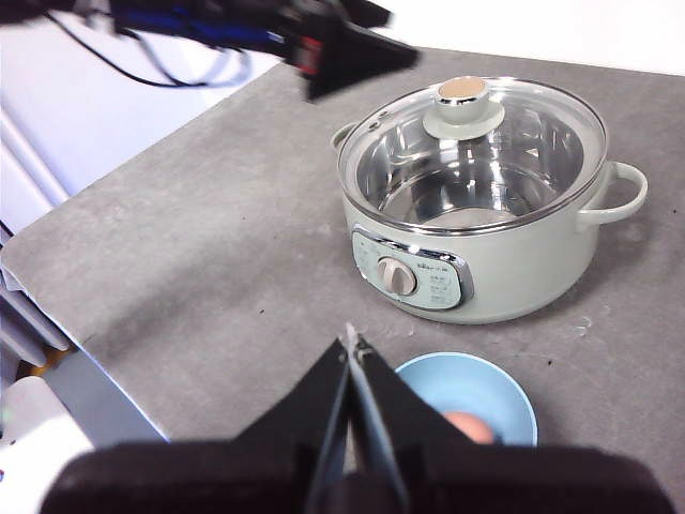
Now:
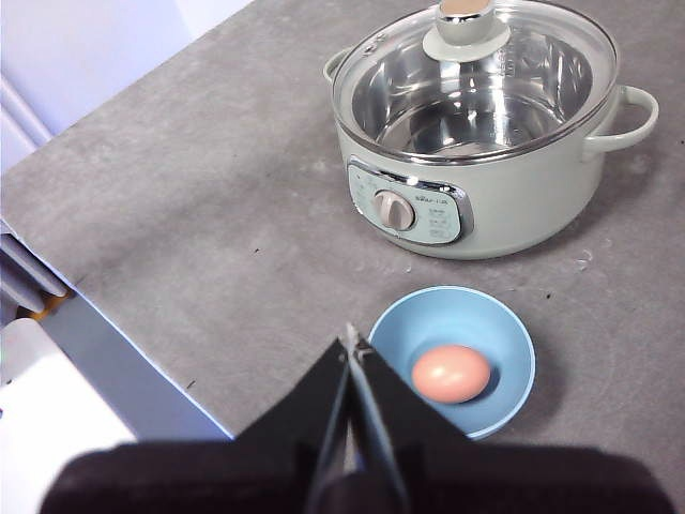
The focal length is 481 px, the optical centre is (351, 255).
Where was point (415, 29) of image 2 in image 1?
[416, 106]
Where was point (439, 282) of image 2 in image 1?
[441, 346]
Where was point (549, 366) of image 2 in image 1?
[551, 435]
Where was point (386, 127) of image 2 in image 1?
[388, 196]
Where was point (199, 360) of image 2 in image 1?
[201, 423]
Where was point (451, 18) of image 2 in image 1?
[448, 101]
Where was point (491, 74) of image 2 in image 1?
[488, 146]
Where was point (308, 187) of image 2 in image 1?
[314, 250]
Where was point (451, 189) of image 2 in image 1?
[451, 257]
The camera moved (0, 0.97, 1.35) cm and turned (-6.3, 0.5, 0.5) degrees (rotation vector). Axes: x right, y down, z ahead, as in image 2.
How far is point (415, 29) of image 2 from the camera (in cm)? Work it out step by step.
Match in image 1: (416, 106)
Lens distortion: small
Corrected for the turn = (416, 106) rotated by (6.3, -0.5, -0.5) degrees = (413, 45)
Disparity in y = 45 - 29 = 16 px
Pixels from centre = 45 - 255 = -210 px
Depth = (focal length · move down - pixels from centre · move ahead) / disparity = (481 · 0.97 - (-210) · 1.35) / 16 = (466.57 - (-283.5)) / 16 = 750.07 / 16 = 46.9 cm
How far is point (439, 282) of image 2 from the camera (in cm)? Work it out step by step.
Match in image 1: (441, 346)
Lens distortion: small
Corrected for the turn = (441, 346) rotated by (6.3, -0.5, -0.5) degrees = (436, 291)
Disparity in y = 291 - 282 = 9 px, too small to triangulate
Depth ≈ 45.6 cm
